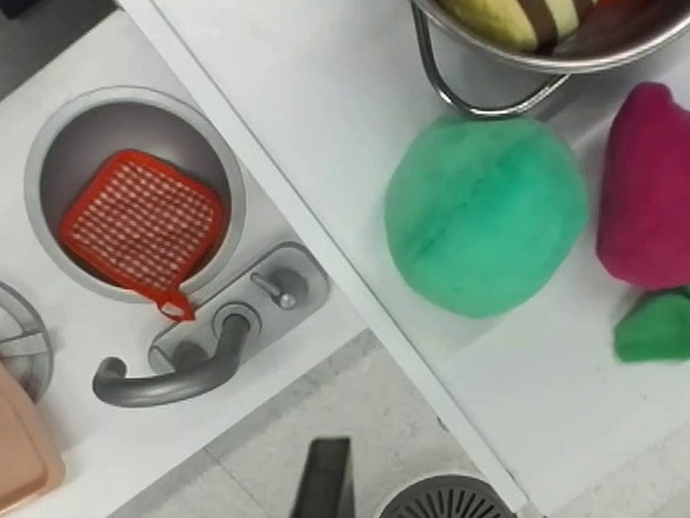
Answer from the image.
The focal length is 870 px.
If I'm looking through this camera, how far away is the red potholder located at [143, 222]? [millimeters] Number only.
697
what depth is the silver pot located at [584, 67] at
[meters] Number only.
0.259
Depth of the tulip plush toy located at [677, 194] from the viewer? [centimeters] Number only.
28.4
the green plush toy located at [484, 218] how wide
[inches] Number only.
2.4
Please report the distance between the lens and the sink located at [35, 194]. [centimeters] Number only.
65.3
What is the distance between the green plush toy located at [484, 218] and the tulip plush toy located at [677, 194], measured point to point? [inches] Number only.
2.7
